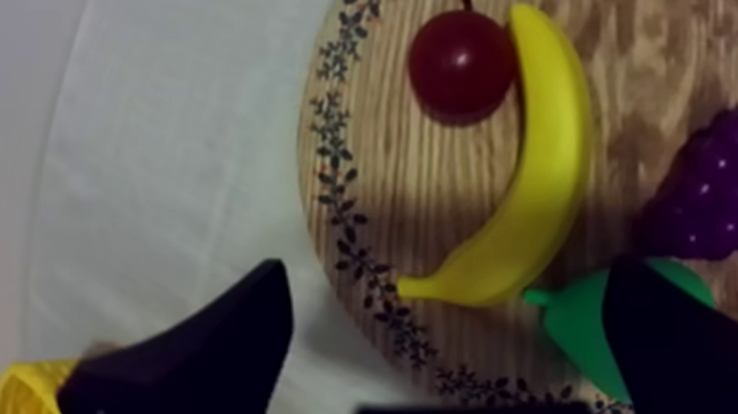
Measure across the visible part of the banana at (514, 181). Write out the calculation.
True size: about 13.6 cm
Opposite edges: (463, 304), (571, 45)
Apparent size = sqrt((571 - 463)^2 + (304 - 45)^2) = 281 px
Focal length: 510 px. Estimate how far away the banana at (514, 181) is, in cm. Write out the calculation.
Distance from the camera = focal length * true size / apparent size = 510 * 13.6 / 281 = 24.7 cm
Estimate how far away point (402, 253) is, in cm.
27.1
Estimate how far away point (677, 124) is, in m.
0.24
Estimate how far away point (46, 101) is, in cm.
35.1
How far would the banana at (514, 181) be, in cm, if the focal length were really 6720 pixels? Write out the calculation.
Distance from the camera = focal length * true size / apparent size = 6720 * 13.6 / 281 = 325.2 cm
